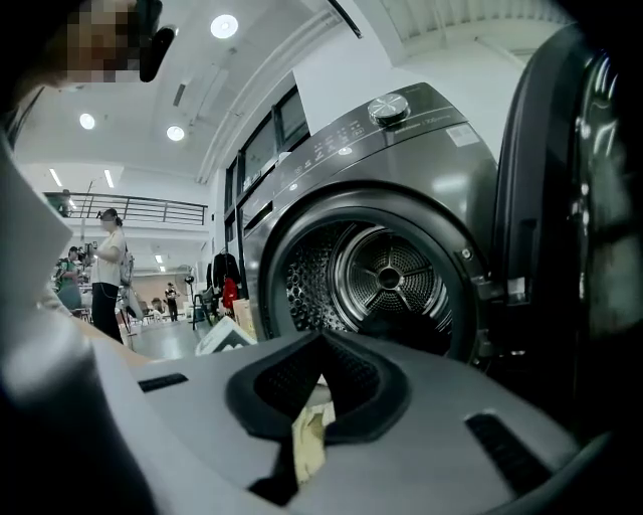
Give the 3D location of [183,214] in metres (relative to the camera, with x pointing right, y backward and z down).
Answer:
(-4.383, -3.742, -1.289)

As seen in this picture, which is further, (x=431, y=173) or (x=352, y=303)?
(x=352, y=303)

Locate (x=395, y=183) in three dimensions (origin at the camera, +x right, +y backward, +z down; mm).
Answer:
(98, -177, -95)

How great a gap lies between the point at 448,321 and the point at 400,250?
338 mm

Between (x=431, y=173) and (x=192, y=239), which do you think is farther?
(x=192, y=239)

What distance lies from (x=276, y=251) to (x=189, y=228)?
5314 millimetres

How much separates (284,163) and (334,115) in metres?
1.58

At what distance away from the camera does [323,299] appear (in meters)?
0.69

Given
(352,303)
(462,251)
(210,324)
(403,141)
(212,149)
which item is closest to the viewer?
(462,251)

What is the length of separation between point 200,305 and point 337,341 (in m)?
3.85

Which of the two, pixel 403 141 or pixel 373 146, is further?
pixel 373 146

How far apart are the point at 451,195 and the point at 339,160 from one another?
0.567 ft

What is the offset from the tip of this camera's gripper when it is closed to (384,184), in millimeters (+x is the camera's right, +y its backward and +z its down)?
(94, -83, -151)

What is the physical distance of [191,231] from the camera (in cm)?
384.7

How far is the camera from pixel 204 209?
14.040 feet

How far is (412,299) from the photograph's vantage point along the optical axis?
1.848 feet

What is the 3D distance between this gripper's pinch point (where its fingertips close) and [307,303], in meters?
0.53

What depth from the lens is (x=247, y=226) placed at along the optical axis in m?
0.43

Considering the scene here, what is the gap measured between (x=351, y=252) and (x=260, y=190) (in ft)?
1.63

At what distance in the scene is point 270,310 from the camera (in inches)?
14.33

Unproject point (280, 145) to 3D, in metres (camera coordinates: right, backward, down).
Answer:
(-0.777, -2.485, -2.112)

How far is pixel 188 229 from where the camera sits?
12.312 feet

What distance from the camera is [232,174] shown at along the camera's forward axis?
3.95m

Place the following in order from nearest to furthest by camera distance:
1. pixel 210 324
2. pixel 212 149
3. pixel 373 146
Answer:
pixel 373 146 → pixel 210 324 → pixel 212 149

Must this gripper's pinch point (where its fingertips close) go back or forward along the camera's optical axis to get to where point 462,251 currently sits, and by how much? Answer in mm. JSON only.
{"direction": "forward", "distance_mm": 34}

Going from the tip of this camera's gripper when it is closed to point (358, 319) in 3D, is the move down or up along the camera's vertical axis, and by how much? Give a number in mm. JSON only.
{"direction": "down", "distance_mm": 253}

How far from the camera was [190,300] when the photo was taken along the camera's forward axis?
10.092 ft
